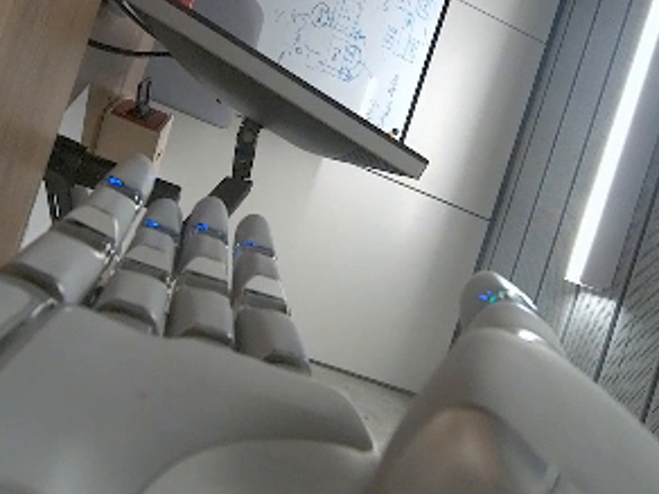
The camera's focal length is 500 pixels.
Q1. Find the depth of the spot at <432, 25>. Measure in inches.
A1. 80.6in

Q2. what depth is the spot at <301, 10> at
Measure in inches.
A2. 75.9in

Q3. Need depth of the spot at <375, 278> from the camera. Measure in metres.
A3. 2.403m

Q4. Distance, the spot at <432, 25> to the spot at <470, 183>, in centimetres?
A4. 72.7cm

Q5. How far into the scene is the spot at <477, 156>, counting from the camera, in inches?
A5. 95.2in

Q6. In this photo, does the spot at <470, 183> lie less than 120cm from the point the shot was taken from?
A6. no

